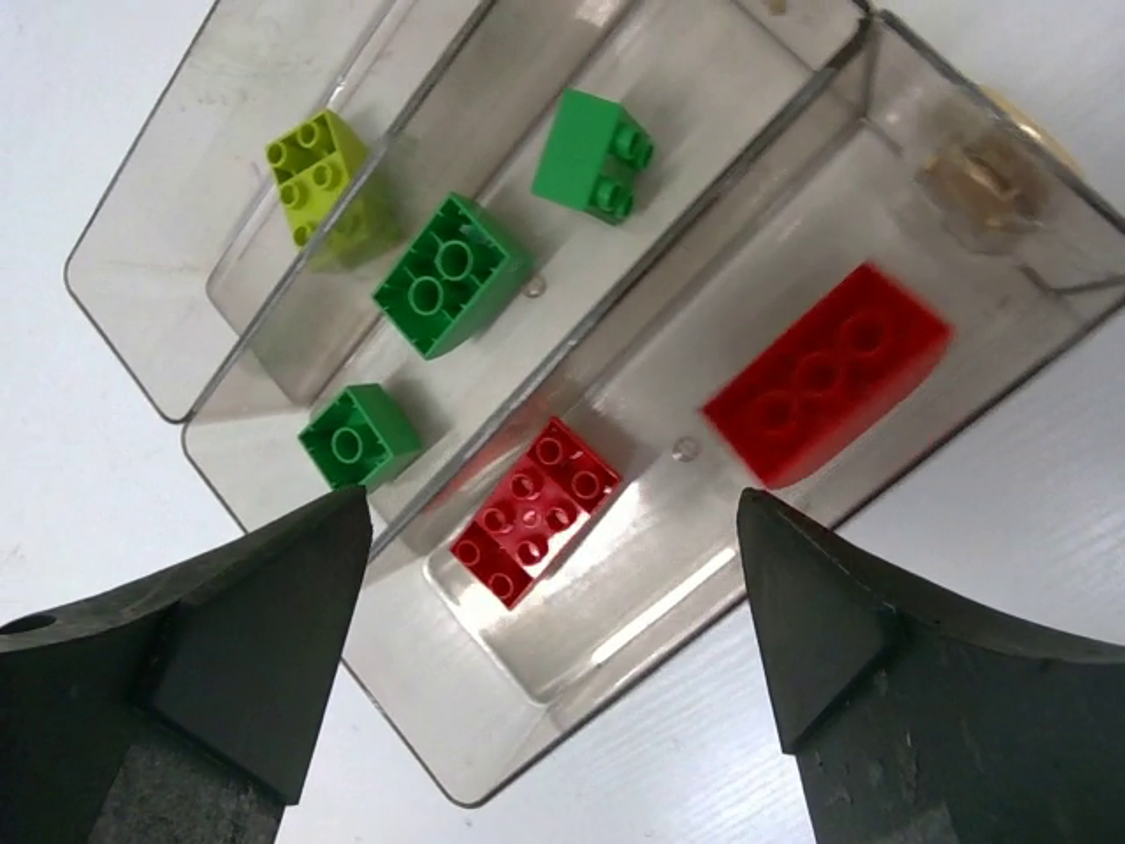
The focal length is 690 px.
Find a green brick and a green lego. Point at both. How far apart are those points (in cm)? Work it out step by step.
Green brick: pixel (361, 440), depth ~ 24.9 cm
Green lego: pixel (600, 148), depth ~ 19.8 cm
Offset in the image plane ~ 12.0 cm
Depth offset = 24.9 - 19.8 = 5.1 cm
Distance = sqrt(offset in the image plane**2 + depth offset**2) = sqrt(12.0**2 + 5.1**2) = 13.0 cm
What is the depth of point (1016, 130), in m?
0.137
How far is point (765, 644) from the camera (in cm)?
12.7
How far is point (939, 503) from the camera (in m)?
0.207
